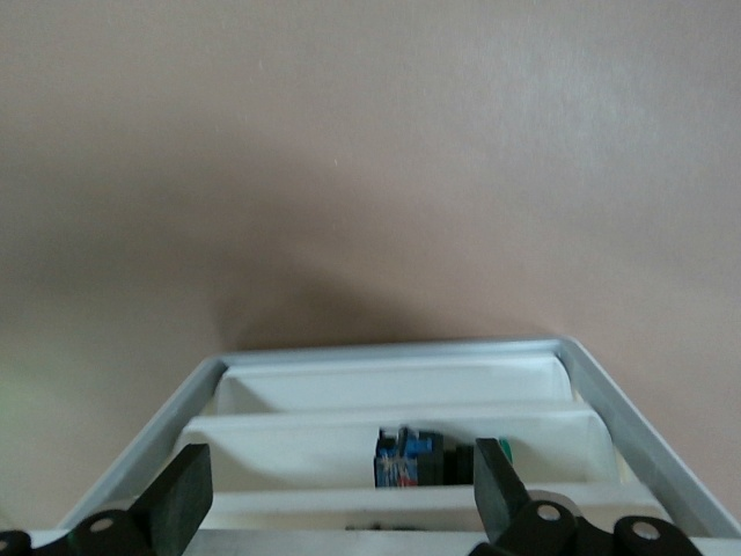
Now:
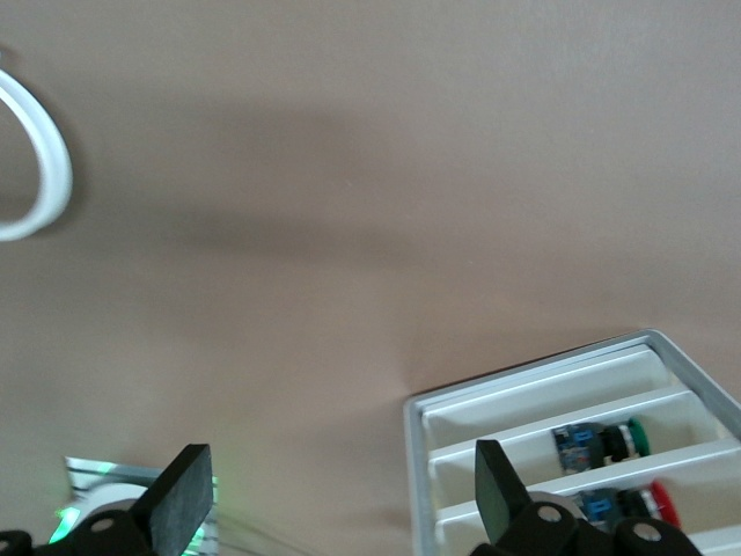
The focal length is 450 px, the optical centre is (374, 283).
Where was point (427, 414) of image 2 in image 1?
[228, 373]
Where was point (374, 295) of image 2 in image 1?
[195, 177]
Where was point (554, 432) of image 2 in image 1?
[381, 432]
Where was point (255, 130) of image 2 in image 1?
out of view
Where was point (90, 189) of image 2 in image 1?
out of view
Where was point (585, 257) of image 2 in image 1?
[494, 197]
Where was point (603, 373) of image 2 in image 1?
[486, 378]
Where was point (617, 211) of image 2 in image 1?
[550, 136]
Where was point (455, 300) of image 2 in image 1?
[305, 216]
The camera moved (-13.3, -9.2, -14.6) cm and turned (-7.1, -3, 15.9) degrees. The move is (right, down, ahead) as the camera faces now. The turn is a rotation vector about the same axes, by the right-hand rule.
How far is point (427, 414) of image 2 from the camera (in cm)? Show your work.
Match in image 1: (228, 373)
Lens distortion: small
With the camera's turn undone = (228, 373) rotated by (7.1, 3, -15.9) degrees = (278, 348)
Shift in x = 278 - 427 = -149 px
Pixels from centre = 278 - 374 = -96 px
Depth = (focal length · move right - pixels from centre · move ahead) / shift = (450 · (-13.3) - (-96) · (-14.6)) / (-149) = (-5985 - 1401.6) / (-149) = -7386.6 / (-149) = 49.6 cm
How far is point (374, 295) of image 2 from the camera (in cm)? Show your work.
Match in image 1: (195, 177)
Lens distortion: small
With the camera's turn undone = (195, 177) rotated by (7.1, 3, -15.9) degrees = (187, 171)
Shift in x = 187 - 374 = -187 px
Pixels from centre = 187 - 374 = -187 px
Depth = (focal length · move right - pixels from centre · move ahead) / shift = (450 · (-13.3) - (-187) · (-14.6)) / (-187) = (-5985 - 2730.2) / (-187) = -8715.2 / (-187) = 46.6 cm
